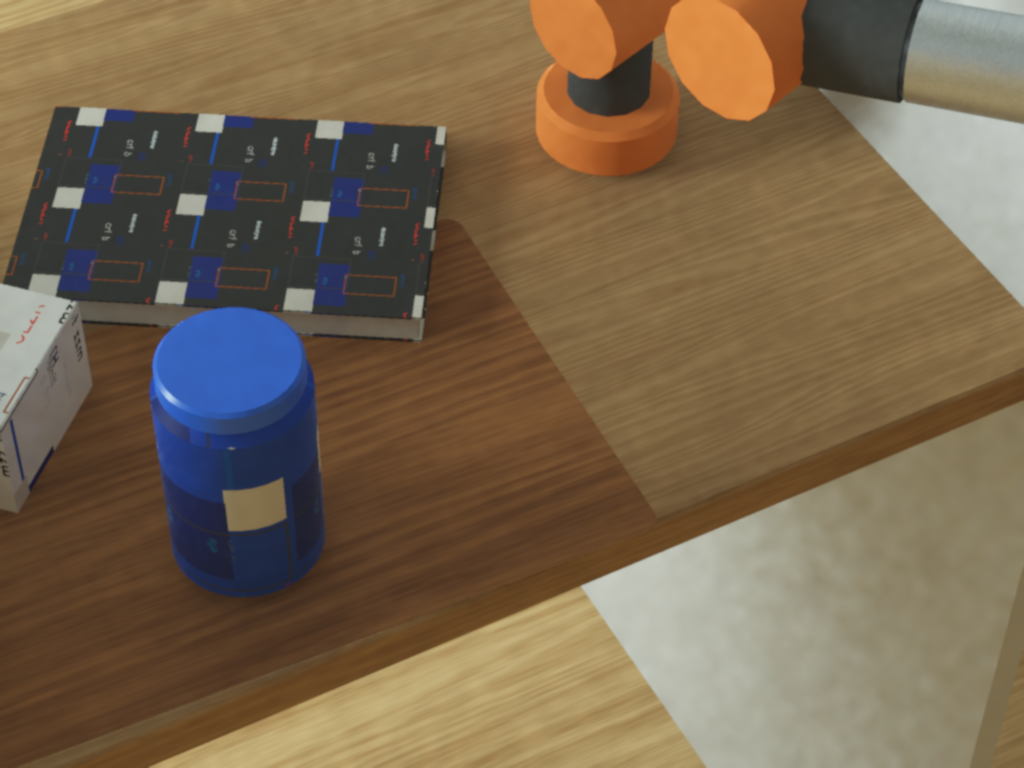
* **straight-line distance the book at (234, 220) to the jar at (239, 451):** 28 centimetres
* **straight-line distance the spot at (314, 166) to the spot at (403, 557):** 29 centimetres
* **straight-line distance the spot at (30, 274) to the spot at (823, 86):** 48 centimetres
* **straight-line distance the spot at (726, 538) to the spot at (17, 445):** 78 centimetres
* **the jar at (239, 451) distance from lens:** 115 centimetres
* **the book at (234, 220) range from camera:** 140 centimetres
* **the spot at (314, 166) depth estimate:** 144 centimetres
